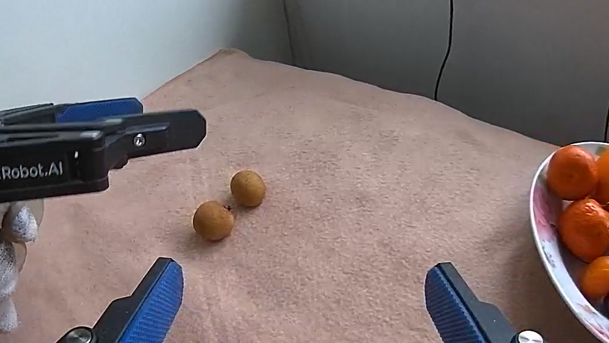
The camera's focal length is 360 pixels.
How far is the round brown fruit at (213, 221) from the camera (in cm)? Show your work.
Physical size ~ 2.8 cm
Opposite edges: (196, 209), (229, 234)
Apparent size = sqrt((229 - 196)**2 + (234 - 209)**2) = 41 px
Depth = focal length * physical size / apparent size = 360 * 2.8 / 41 = 24.6 cm
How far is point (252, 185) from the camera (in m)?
0.258
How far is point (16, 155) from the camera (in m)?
0.089
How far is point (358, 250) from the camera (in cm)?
22.3
